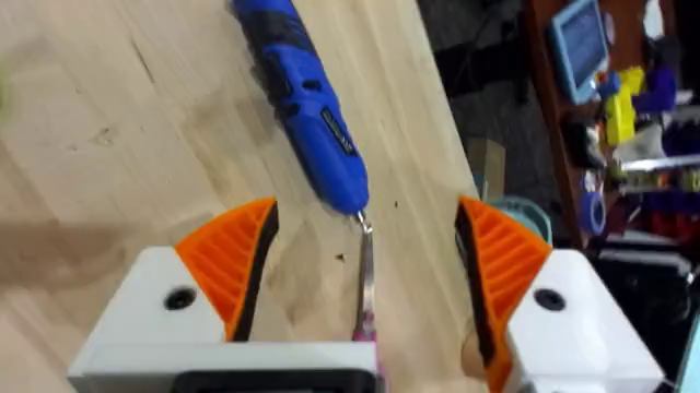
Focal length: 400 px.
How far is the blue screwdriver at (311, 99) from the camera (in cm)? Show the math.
Actual size ≈ 3.0 cm
Endpoints: (277, 115), (333, 90)
Size in pixels = √((333 - 277)² + (115 - 90)²) = 61 px
Depth = focal length × actual size / size in pixels = 400 × 3.0 / 61 = 19.7 cm
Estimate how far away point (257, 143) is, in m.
0.190
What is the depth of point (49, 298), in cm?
15.7
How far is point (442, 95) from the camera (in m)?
0.260
